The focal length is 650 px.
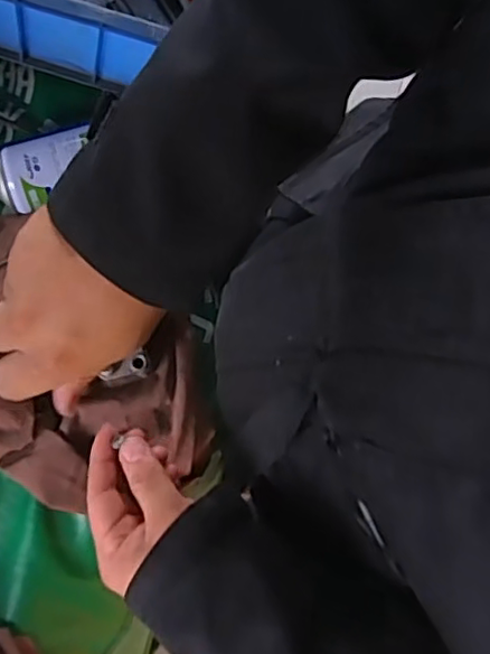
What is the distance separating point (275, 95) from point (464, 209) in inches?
3.41

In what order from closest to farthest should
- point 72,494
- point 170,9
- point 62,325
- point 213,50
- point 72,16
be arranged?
point 213,50 < point 62,325 < point 72,16 < point 72,494 < point 170,9

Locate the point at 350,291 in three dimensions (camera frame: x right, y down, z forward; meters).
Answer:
(0.047, -0.019, 0.316)

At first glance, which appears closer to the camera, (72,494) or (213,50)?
(213,50)

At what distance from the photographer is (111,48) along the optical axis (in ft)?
1.688

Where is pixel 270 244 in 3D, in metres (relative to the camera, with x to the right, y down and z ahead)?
(0.016, -0.059, 0.451)

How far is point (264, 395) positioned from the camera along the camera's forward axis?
434 mm

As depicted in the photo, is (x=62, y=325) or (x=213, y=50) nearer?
(x=213, y=50)

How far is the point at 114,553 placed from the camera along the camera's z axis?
0.429 metres

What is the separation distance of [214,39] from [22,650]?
47.1cm

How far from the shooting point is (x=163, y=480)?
0.444 m

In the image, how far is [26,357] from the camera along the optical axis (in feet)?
1.007

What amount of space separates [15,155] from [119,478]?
268mm

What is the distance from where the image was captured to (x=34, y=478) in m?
0.537

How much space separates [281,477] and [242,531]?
40 mm

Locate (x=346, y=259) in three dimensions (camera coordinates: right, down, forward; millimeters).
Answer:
(48, -35, 328)

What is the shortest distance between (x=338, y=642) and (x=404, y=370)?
17.9 centimetres

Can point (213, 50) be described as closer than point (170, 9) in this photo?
Yes

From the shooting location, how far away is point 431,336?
0.262 m

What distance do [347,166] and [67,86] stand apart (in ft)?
1.019

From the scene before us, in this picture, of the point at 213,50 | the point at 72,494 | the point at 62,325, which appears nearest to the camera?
the point at 213,50

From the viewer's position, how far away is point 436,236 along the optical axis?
0.891 feet

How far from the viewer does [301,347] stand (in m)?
0.423
